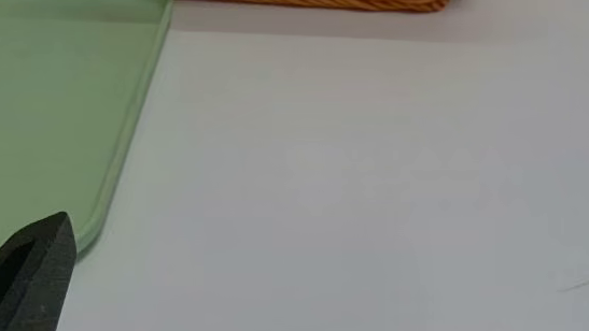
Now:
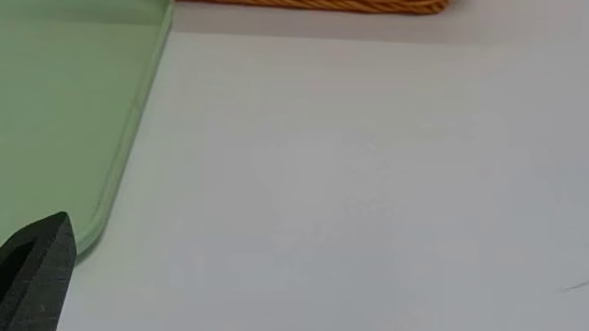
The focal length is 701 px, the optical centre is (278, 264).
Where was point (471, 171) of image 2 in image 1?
[471, 170]
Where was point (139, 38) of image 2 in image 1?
[137, 36]
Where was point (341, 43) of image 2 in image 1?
[341, 41]
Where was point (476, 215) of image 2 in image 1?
[476, 214]
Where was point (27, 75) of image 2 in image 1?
[25, 74]
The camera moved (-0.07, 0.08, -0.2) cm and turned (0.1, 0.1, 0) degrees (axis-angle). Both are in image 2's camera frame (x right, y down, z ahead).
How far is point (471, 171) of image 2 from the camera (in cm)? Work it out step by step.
Same point in image 1: (471, 170)
Lens distortion: small
With the camera's turn undone = (471, 170) rotated by (-0.1, -0.1, 0) degrees = (470, 171)
Shift in x = 470 − 471 = -1 px, too small to triangulate
Depth by eye ≈ 32.6 cm
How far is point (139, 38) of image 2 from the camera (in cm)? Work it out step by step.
Same point in image 1: (137, 36)
Lens distortion: small
With the camera's turn undone = (137, 36) rotated by (-0.1, -0.1, 0) degrees = (136, 37)
Shift in x = 136 − 139 = -3 px, too small to triangulate
Depth by eye ≈ 40.9 cm
